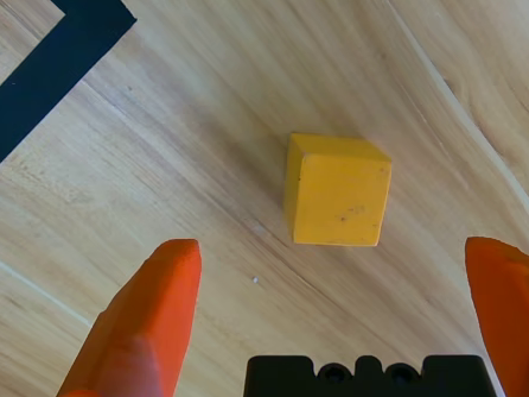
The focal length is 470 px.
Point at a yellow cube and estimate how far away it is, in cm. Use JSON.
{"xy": [338, 188], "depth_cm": 19.8}
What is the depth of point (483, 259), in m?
0.138
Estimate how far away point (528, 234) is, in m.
0.273
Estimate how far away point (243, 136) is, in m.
0.220
